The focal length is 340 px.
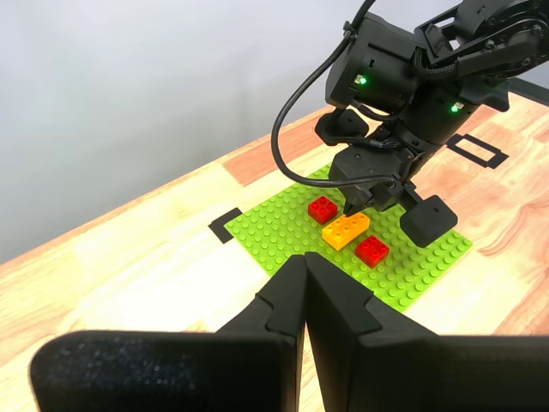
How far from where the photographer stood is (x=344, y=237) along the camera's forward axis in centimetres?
46.0

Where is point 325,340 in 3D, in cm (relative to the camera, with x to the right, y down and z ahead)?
(1.2, 3.1, 7.8)

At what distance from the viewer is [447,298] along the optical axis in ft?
1.372

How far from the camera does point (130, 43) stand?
35.44 inches

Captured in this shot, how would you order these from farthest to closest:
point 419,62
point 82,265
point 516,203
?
point 516,203 → point 82,265 → point 419,62

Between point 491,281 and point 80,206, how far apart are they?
3.638 feet

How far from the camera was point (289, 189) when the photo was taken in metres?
0.556

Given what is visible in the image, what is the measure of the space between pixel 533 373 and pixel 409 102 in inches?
12.70

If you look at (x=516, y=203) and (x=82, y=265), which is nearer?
(x=82, y=265)

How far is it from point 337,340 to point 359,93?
0.284 m

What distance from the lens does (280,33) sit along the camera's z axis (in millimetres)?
1183

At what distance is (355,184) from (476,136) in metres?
0.470

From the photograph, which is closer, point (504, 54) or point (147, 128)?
point (504, 54)

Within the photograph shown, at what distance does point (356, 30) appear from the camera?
29.7 centimetres

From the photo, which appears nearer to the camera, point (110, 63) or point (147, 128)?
point (110, 63)

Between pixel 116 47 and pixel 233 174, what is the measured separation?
1.908ft

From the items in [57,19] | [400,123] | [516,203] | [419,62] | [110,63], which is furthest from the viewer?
[110,63]

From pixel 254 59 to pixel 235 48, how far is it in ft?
0.299

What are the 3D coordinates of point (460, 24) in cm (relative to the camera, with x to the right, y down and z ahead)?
(16.4, -15.7, 29.0)

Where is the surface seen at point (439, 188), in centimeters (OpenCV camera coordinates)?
(27.6, -2.8, 55.4)

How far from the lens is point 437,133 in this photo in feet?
1.039

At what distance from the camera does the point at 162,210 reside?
534mm

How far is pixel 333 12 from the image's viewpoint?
1270mm
